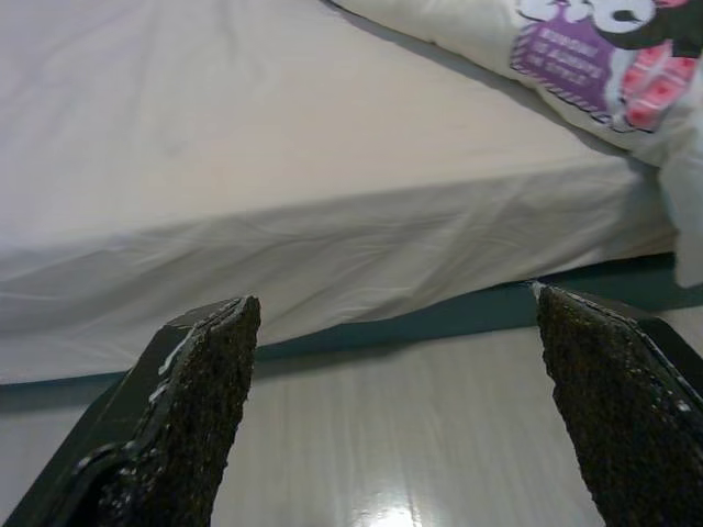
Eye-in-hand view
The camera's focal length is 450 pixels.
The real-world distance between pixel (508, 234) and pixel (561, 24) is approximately 237 mm.
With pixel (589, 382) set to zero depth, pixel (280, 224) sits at 447 mm.
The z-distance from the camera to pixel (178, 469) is 66 mm.
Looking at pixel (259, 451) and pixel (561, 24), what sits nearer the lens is pixel (561, 24).
